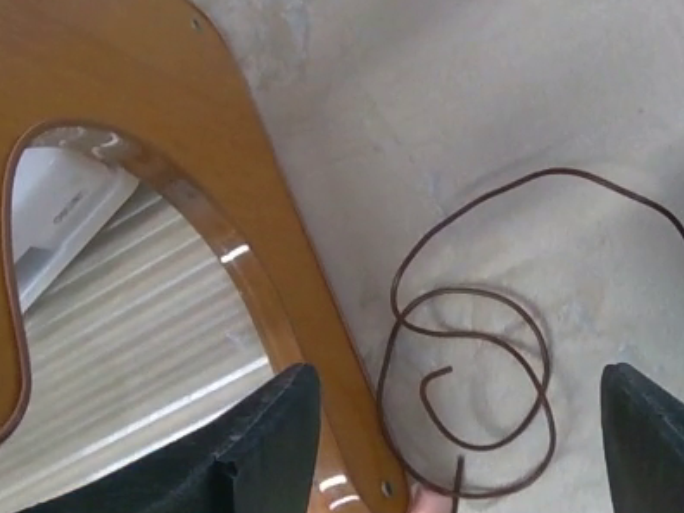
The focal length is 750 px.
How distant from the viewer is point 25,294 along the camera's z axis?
28.2 cm

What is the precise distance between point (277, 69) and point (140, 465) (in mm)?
203

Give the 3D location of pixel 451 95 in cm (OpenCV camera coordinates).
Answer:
(3.7, -5.3, 25.0)

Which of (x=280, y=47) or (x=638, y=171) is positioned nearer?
(x=638, y=171)

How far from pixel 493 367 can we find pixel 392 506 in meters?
0.05

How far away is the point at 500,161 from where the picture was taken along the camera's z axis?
0.790 feet

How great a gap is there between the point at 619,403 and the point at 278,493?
59mm

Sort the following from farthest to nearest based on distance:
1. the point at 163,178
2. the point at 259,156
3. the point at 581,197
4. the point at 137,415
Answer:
the point at 137,415 → the point at 259,156 → the point at 581,197 → the point at 163,178

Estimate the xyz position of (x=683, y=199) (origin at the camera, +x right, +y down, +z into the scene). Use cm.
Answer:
(10.3, -1.8, 21.5)

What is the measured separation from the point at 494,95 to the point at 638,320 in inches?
3.40

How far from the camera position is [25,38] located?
0.18m

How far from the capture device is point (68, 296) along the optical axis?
30.3 centimetres

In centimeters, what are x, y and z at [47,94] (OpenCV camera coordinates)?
(-6.1, -3.4, 17.3)

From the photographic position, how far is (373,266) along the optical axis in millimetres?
255

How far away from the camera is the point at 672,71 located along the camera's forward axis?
0.22 metres

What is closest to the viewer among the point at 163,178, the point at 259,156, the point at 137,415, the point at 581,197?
the point at 163,178

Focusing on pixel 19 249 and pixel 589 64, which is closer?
pixel 589 64

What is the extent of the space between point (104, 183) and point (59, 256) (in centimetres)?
3.4

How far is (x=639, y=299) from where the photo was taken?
0.22 meters

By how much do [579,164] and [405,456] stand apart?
110 mm

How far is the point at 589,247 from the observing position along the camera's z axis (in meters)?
0.23

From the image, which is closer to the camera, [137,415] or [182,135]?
[182,135]

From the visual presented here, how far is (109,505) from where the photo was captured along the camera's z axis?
0.08 m
